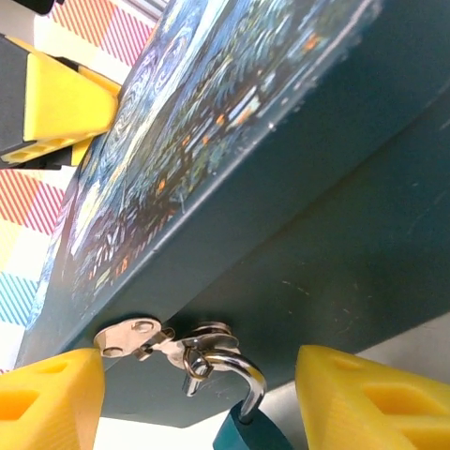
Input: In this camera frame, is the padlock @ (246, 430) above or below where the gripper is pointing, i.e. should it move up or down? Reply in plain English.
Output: Go down.
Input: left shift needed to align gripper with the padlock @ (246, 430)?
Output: No.
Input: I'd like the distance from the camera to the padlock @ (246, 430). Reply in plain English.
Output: Roughly 10.8 centimeters from the viewpoint.
